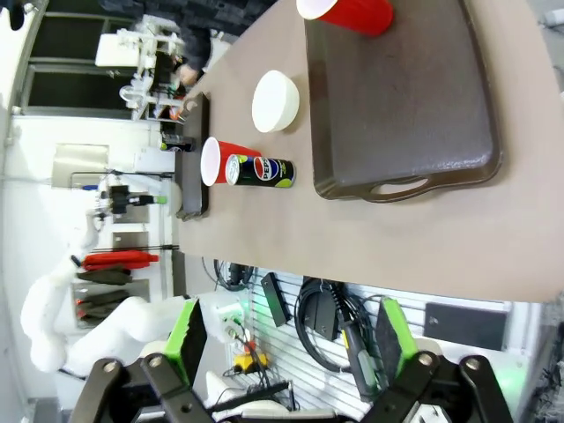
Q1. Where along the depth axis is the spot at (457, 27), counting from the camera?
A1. 0.294 m.

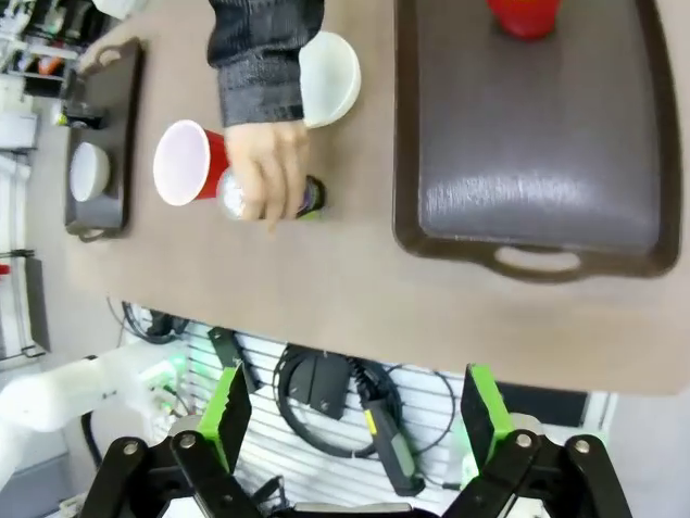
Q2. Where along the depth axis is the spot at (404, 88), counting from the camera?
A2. 0.378 m.

